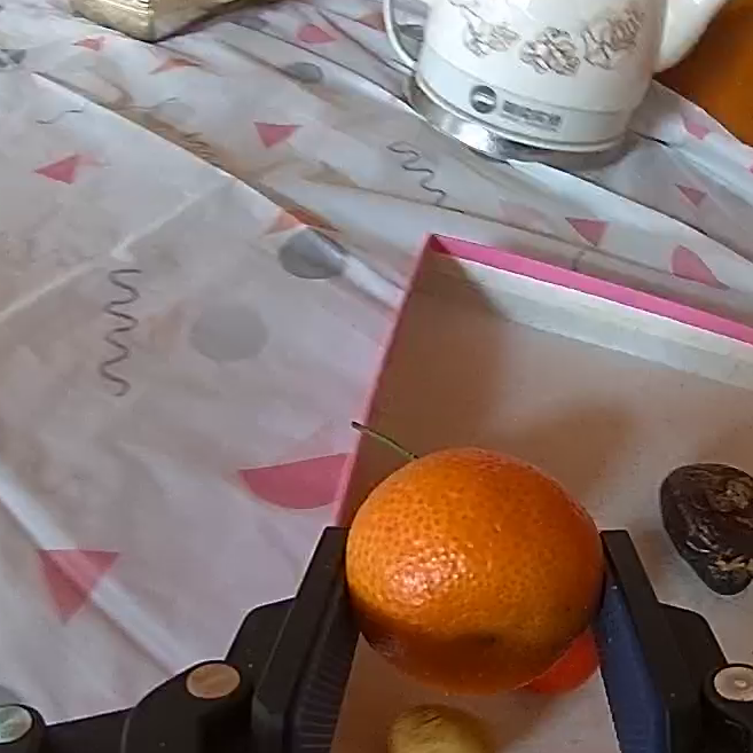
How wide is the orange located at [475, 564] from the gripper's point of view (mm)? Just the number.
37

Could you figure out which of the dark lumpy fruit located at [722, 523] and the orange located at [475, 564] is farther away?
dark lumpy fruit

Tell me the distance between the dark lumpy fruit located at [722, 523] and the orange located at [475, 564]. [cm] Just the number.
15.8

